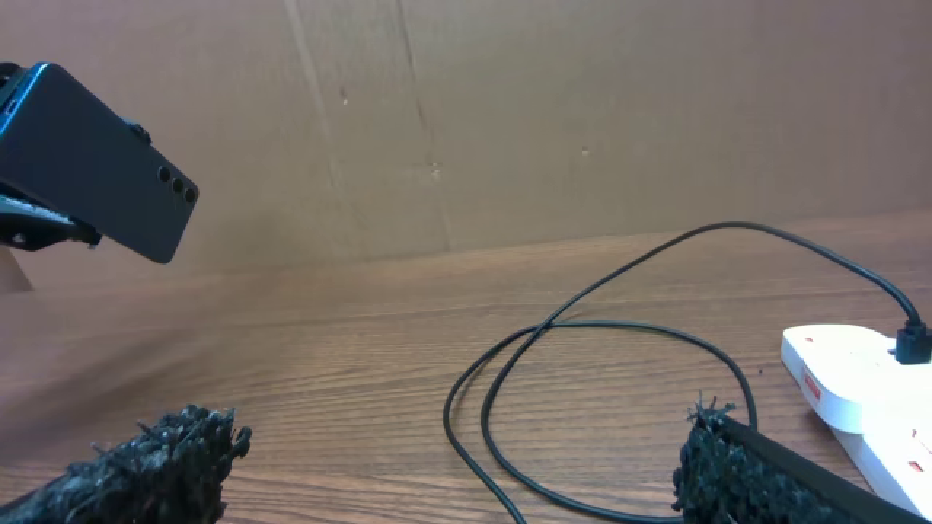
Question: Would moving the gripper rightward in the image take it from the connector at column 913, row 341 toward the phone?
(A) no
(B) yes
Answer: (A) no

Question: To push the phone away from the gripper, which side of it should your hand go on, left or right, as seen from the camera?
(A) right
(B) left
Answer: (A) right

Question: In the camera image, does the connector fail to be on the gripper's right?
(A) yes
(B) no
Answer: (B) no

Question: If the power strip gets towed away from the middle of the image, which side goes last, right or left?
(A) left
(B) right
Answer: (A) left

